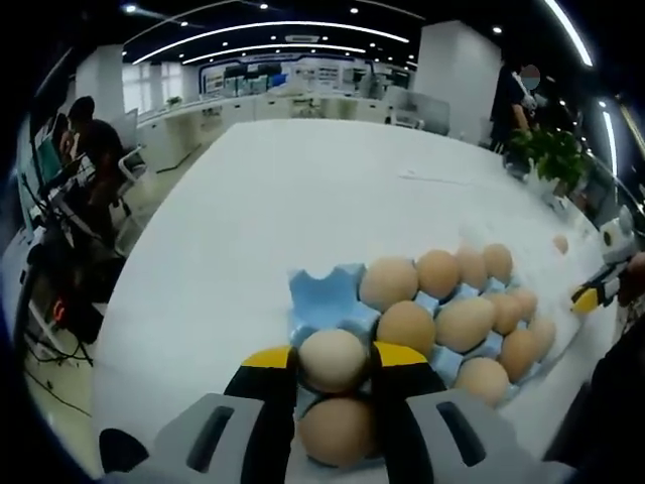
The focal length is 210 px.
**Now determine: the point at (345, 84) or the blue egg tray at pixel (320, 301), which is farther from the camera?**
point at (345, 84)

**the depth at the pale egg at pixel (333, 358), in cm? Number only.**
8.8

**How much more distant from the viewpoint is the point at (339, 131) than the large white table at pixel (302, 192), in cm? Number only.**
33.0

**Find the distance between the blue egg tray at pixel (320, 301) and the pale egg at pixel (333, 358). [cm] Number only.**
7.3

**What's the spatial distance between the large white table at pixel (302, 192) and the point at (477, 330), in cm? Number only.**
29.2

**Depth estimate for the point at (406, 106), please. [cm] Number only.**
224.1

